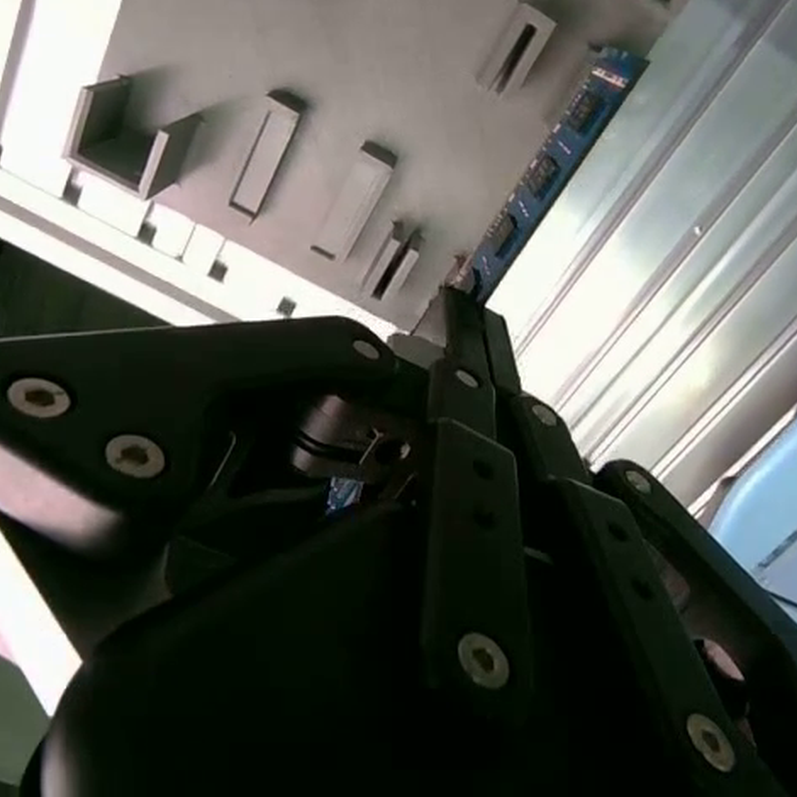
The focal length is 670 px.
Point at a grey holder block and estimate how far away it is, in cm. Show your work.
Pixel: (141, 161)
Edges: (77, 110), (184, 161)
Size in pixels = √((184 − 77)² + (161 − 110)²) = 119 px
Physical size ≈ 4.9 cm
Depth = focal length × physical size / size in pixels = 670 × 4.9 / 119 = 27.6 cm
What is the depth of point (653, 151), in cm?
31.5
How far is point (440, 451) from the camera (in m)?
0.093
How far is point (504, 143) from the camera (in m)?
0.310
